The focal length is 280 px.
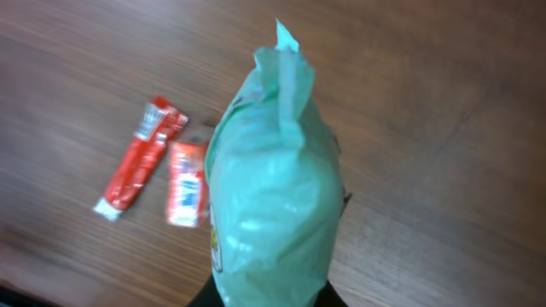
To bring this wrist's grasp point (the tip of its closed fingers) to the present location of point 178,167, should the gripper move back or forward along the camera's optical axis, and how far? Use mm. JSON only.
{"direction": "forward", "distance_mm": 117}

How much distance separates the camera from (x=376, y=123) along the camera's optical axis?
22.6 centimetres

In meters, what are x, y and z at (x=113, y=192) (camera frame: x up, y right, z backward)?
(-0.040, -0.158, -0.277)

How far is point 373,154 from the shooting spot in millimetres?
235

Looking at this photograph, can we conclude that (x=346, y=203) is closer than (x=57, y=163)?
Yes

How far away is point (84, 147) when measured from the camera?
0.279 metres

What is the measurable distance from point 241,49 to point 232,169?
18.3 centimetres

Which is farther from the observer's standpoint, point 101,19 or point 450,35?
point 101,19

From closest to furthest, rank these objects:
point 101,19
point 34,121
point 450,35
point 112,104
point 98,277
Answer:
point 450,35, point 101,19, point 112,104, point 34,121, point 98,277

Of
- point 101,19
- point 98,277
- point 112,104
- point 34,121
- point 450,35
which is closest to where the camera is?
point 450,35

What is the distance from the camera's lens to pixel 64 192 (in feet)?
0.996

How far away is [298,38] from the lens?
0.703 feet

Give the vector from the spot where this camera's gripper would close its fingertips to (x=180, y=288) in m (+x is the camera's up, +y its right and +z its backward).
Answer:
(-0.127, -0.106, -0.232)

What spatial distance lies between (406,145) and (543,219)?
0.437 feet

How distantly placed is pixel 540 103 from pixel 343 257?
20.3cm

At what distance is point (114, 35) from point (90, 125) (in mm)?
92

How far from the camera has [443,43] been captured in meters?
0.200

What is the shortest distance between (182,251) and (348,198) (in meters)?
0.189

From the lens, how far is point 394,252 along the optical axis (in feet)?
0.866

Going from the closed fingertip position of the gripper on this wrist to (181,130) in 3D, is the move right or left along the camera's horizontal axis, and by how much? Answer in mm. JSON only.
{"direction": "left", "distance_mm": 82}

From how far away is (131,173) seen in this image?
26.9 centimetres

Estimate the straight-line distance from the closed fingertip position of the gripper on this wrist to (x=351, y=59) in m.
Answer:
0.171

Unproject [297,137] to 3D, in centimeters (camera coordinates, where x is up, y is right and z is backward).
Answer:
(0.3, 0.6, -6.2)

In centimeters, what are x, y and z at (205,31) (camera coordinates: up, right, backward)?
(9.8, -5.3, -22.3)

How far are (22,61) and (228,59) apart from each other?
200mm

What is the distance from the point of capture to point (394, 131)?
0.742 feet

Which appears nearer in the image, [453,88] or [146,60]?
[453,88]
